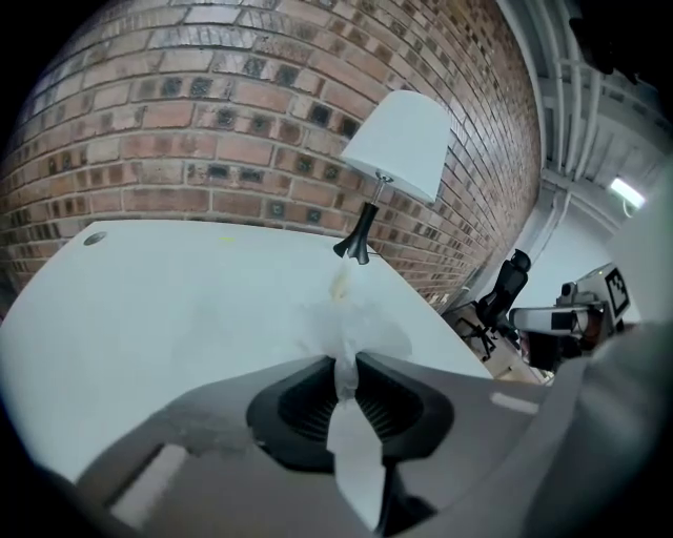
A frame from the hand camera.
For point <422, 153> and point <236, 329>, whose distance to the camera is larger? Reply in plain English.
Comparing point <422, 153> with point <236, 329>, the object at greater depth is point <422, 153>.
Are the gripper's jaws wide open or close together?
Close together
Who is nearer to the camera, point <481, 241> or the lamp at <395, 159>? Reply in plain English.
Depth-wise, of point <481, 241> and the lamp at <395, 159>, the nearer is the lamp at <395, 159>.
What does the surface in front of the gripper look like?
It is a plain white tabletop with a small round hole near one corner.
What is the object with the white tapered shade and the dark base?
A small table lamp
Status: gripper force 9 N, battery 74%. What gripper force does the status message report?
The status message reports a gripper force of 9 N.
